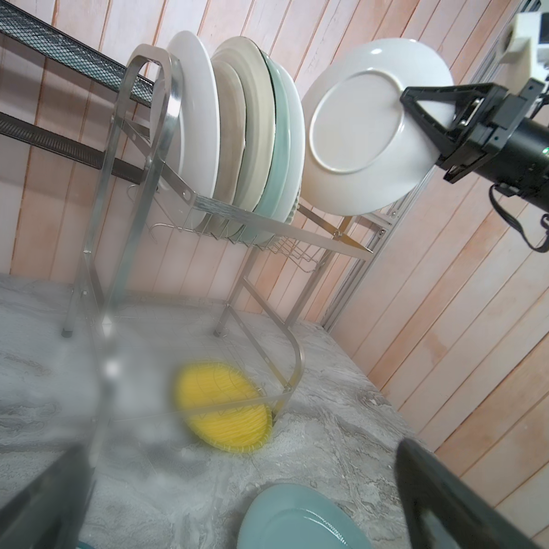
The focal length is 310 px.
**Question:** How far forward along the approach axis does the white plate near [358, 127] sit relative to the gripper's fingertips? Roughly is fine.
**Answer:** 0.34 m

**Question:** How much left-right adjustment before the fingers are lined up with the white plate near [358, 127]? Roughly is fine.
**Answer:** 0.14 m to the right

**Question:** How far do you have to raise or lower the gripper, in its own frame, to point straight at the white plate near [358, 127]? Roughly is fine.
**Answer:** 0.08 m up

